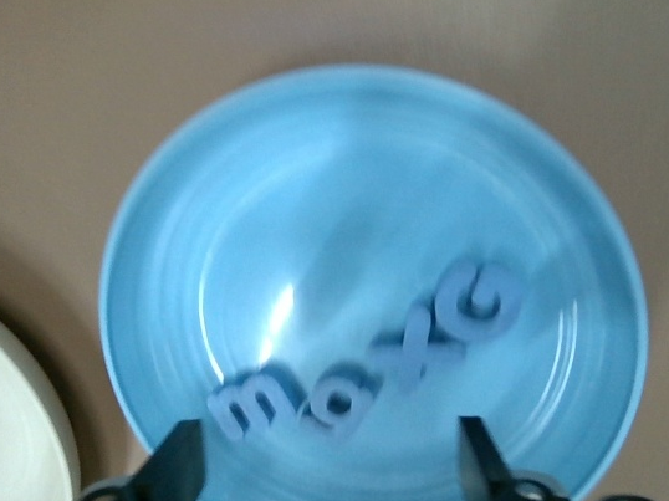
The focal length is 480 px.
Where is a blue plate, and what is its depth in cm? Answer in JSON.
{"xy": [374, 178], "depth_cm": 17.7}
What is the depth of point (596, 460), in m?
0.18
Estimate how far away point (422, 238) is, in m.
0.18
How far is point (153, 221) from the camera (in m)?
0.18
